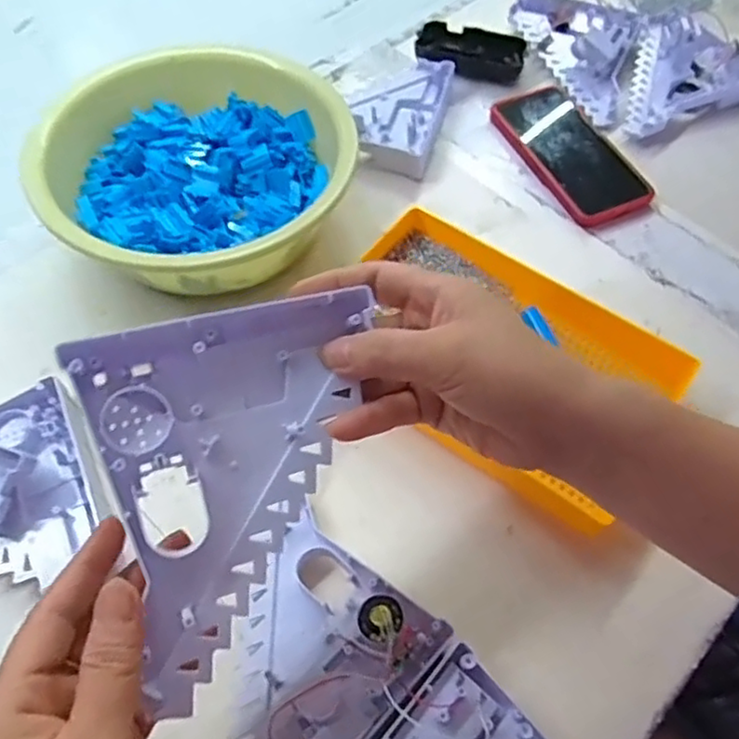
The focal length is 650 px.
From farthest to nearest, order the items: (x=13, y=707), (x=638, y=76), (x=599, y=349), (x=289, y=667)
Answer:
1. (x=638, y=76)
2. (x=599, y=349)
3. (x=289, y=667)
4. (x=13, y=707)

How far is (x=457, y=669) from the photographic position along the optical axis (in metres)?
0.356

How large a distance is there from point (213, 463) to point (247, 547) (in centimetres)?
4.0

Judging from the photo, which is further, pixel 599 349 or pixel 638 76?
pixel 638 76

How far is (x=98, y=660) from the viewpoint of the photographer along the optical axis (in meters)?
0.245

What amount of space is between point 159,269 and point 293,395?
20.6 cm

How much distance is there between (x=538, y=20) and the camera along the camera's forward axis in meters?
0.684

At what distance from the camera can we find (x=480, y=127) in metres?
0.624

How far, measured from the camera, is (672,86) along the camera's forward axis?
0.636m

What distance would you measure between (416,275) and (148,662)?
205 mm

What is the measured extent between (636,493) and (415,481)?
15.5 centimetres

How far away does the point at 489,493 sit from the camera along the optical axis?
16.71 inches

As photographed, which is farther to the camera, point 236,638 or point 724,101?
point 724,101

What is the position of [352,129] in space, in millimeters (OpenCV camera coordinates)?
(-13, -183, 504)

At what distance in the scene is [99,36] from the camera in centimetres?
69.7

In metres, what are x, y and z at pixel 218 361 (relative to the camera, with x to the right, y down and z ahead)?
(-0.069, -0.004, 0.302)

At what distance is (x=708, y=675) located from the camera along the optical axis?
83.2cm

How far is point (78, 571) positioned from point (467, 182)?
17.76 inches

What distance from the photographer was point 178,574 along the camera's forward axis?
281mm

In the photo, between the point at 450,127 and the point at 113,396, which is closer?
the point at 113,396

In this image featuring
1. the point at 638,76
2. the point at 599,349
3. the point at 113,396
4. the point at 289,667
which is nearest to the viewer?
the point at 113,396

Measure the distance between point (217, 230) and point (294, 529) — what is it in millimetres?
244

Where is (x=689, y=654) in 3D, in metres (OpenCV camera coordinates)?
(0.187, 0.167, 0.375)
